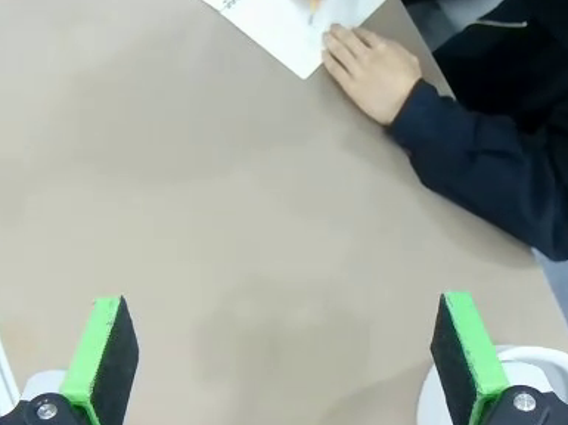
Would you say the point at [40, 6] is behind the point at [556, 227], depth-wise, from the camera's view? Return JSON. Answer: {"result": true}
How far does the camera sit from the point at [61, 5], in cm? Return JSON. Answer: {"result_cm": 61.8}
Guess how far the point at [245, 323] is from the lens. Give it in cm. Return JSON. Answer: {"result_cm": 54.5}
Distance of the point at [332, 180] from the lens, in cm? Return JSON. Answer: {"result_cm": 58.0}
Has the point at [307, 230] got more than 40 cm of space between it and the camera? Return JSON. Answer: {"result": true}
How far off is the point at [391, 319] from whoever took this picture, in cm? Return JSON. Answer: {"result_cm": 55.0}
